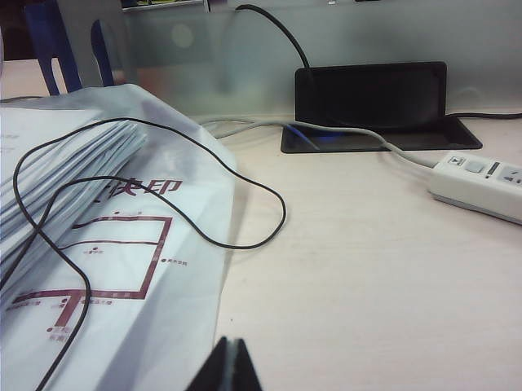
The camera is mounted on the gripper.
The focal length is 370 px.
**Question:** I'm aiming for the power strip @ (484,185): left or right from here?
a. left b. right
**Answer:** b. right

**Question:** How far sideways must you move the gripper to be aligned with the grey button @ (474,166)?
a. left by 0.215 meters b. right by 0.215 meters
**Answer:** b. right by 0.215 meters

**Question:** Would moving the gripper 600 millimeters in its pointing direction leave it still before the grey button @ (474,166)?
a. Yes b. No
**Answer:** b. No

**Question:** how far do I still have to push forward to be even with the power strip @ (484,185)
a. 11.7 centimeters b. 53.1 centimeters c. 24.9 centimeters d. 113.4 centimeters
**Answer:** c. 24.9 centimeters

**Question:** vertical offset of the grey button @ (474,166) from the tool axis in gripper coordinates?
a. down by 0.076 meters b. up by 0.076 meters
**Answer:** a. down by 0.076 meters

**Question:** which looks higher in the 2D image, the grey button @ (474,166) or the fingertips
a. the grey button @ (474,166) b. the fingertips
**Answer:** a. the grey button @ (474,166)

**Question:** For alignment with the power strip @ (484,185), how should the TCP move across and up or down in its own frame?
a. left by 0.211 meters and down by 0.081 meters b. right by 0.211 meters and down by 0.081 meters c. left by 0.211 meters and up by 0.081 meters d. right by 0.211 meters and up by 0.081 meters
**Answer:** b. right by 0.211 meters and down by 0.081 meters

